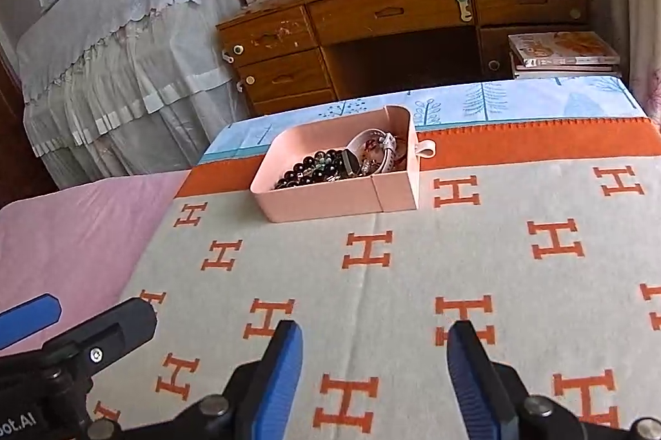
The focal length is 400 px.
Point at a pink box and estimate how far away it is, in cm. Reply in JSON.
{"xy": [381, 192], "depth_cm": 38.3}
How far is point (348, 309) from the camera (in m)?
0.332
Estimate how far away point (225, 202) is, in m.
0.492
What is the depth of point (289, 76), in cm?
126.4
